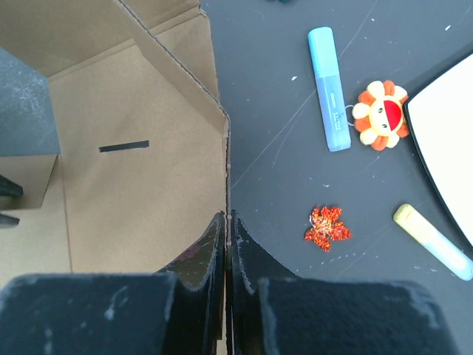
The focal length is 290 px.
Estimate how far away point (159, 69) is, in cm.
18.1
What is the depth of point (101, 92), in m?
0.220
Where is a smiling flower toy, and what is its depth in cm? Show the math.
Position in the image: (380, 121)
Edge pixels: (379, 81), (380, 150)
Apparent span = √((380 - 379)² + (150 - 81)²) = 69 px
Physical span ≈ 6.8 cm
Depth = focal length · physical span / apparent span = 290 · 6.8 / 69 = 28.6 cm
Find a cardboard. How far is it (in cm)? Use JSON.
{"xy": [127, 84], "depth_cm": 20.2}
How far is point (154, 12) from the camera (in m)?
0.157
